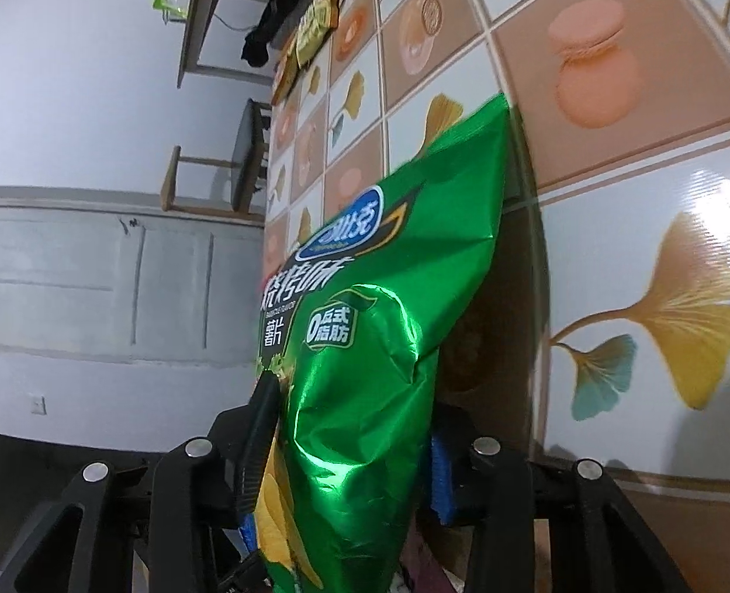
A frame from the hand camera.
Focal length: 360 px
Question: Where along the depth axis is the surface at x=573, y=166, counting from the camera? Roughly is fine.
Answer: Approx. 11 cm.

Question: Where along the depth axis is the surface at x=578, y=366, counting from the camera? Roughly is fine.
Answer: Approx. 10 cm.

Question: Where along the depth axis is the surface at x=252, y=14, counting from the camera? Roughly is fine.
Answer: Approx. 137 cm.

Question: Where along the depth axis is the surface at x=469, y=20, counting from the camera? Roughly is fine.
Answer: Approx. 15 cm.

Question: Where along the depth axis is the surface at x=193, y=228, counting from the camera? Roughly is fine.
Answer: Approx. 176 cm.

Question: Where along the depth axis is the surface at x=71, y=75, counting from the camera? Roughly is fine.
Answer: Approx. 116 cm.

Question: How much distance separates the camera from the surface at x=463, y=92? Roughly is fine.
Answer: Approx. 16 cm.

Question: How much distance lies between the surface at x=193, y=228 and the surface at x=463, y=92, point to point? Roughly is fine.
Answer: Approx. 190 cm.

